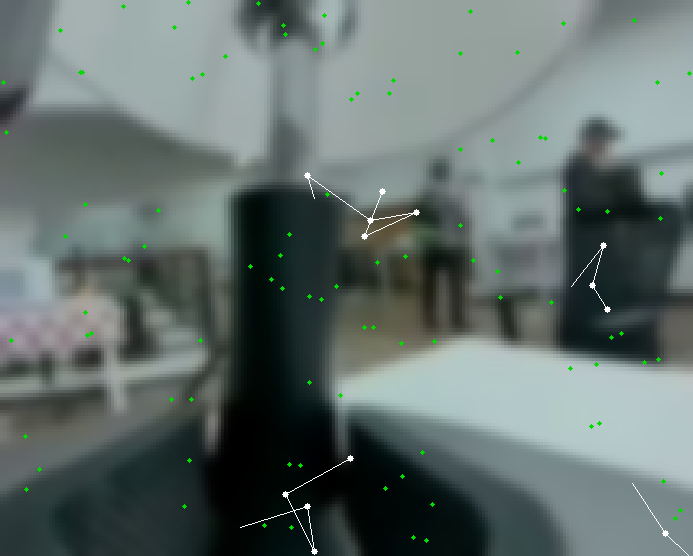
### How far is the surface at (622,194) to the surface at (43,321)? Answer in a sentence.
That's roughly 2.28 m.

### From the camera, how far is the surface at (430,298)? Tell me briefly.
Looks like 3.56 m.

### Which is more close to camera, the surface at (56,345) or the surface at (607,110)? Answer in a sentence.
That would be the surface at (56,345).

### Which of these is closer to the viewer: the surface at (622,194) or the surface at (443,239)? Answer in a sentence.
The surface at (622,194) is in front.

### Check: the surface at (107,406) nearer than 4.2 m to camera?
Yes.

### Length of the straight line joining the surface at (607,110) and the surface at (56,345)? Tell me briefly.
4.67 m or so.

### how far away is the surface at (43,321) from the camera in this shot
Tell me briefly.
Roughly 1.32 m from the viewpoint.

